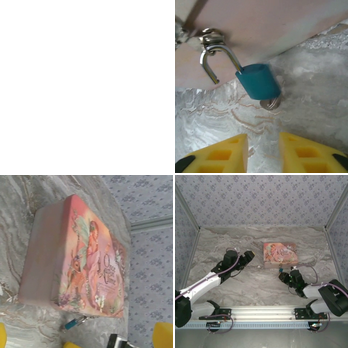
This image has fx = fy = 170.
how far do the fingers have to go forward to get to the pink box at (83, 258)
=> 180 millimeters
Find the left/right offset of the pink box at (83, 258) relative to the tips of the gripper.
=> right by 7 millimeters
